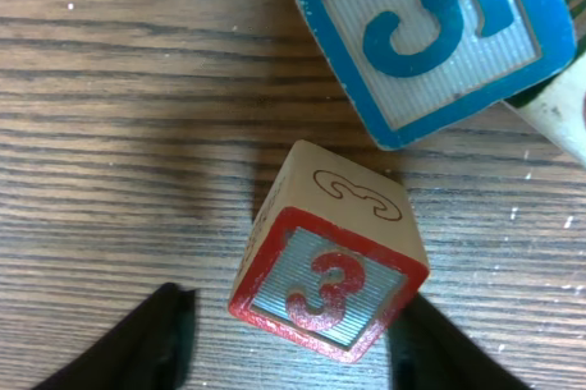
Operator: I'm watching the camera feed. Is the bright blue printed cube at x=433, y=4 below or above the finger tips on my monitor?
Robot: above
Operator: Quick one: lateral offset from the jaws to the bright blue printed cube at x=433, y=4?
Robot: 0.9 inches right
